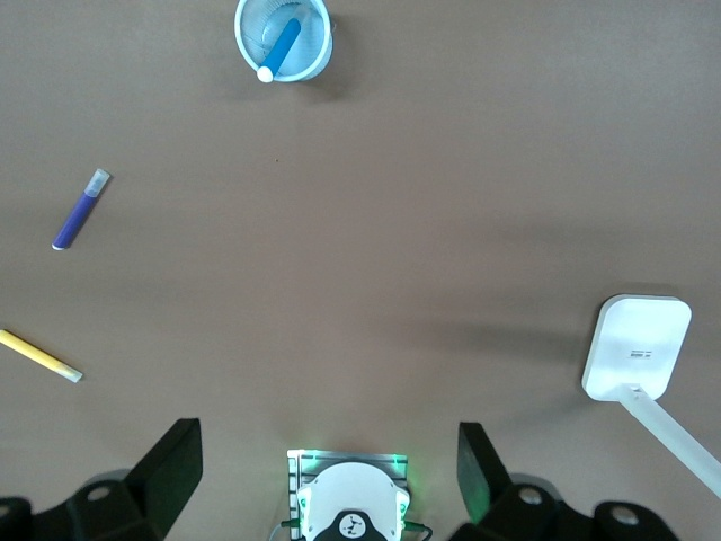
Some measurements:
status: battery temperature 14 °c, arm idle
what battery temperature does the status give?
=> 14 °c
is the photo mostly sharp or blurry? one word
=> sharp
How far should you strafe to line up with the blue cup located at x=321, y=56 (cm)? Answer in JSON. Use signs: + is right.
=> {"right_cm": -3}
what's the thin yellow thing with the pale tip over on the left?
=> a yellow marker
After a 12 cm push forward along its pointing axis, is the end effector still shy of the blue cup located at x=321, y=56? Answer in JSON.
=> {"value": true}
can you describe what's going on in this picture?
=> a plain greyish-brown surface has a few things spread across it, including a blue and a yellow marker, a light blue mesh cup with another marker in it, and a white device with a flat head and a long arm. black gripper parts and a white piece of hardware with green lights show along the bottom edge.
